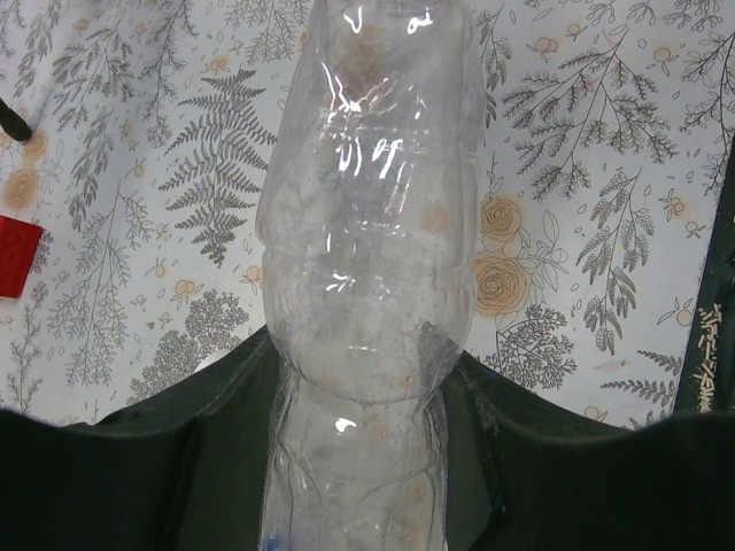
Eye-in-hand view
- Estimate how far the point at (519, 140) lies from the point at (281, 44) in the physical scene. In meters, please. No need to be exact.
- 0.20 m.
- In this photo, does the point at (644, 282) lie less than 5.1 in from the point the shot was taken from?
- No.
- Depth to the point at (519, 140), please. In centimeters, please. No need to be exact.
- 29 cm.
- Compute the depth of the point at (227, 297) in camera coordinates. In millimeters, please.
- 323 mm.
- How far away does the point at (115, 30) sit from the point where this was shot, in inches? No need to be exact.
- 16 in.
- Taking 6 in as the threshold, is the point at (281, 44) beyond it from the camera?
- Yes.
